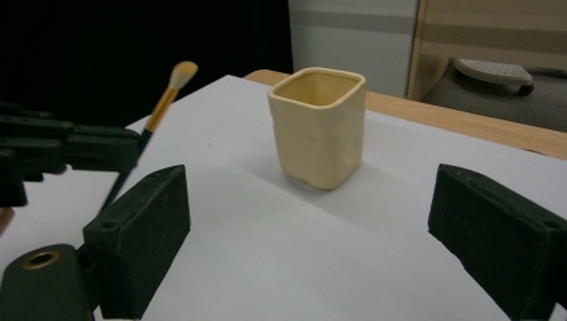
<question>how big is the cup lengthwise</question>
<answer>13.4 centimeters</answer>
<question>What would you say the width of the cup is?</question>
<answer>9.4 centimeters</answer>
<question>Report the depth value at the cup.</question>
<answer>28.7 centimeters</answer>
